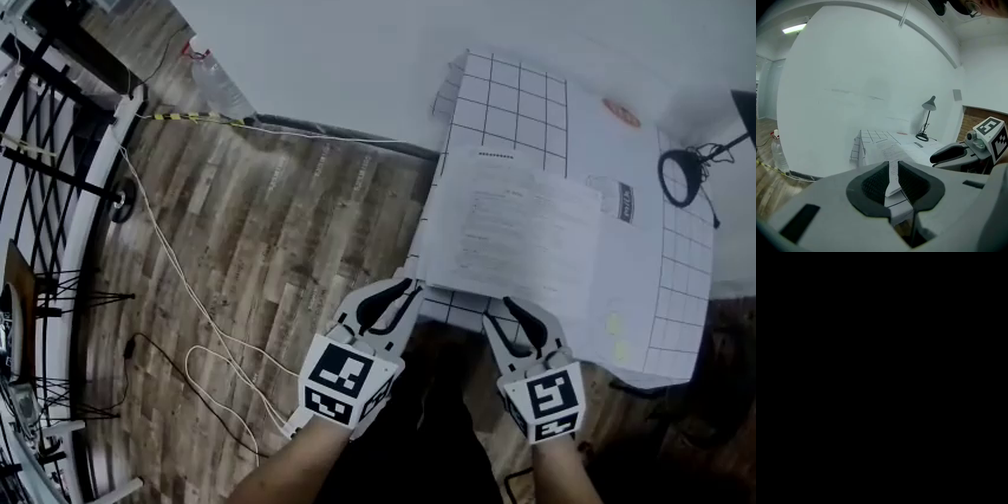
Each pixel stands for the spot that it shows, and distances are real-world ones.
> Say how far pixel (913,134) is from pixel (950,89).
Looks like 108.8 cm.
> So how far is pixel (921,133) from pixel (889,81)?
I get 67.6 cm.
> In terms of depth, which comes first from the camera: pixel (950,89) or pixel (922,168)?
The nearer one is pixel (922,168).
